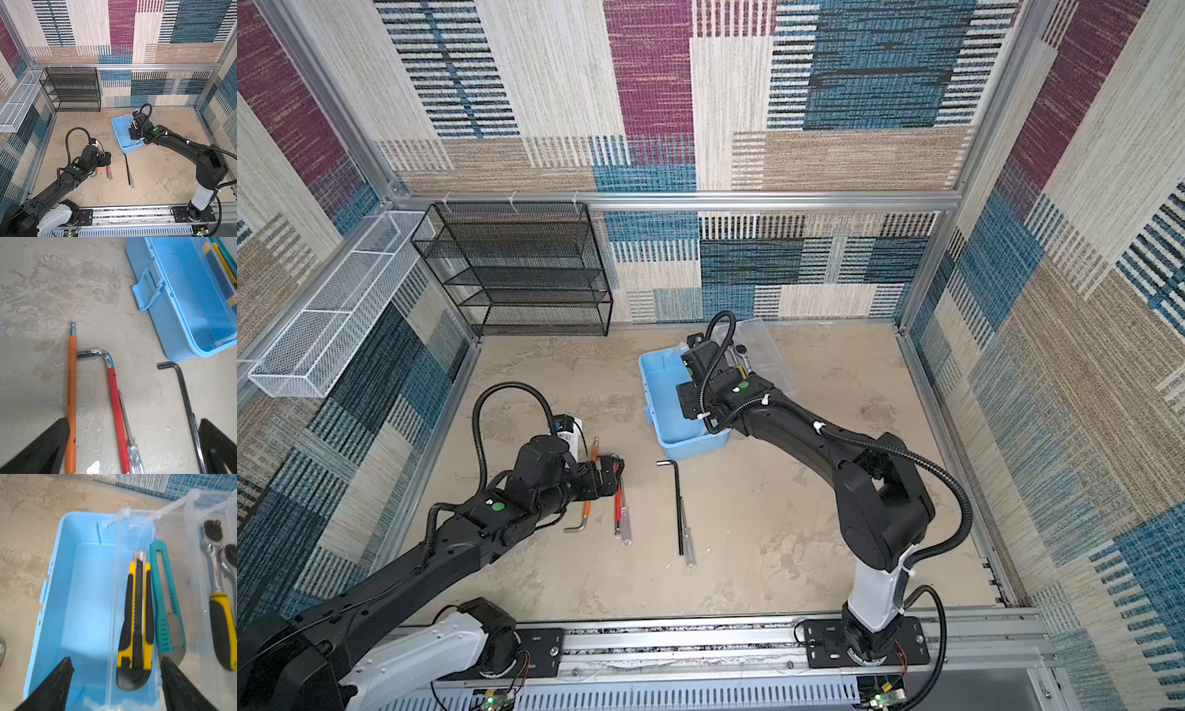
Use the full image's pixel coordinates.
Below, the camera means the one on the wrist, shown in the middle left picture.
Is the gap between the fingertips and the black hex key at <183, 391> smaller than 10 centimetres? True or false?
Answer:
False
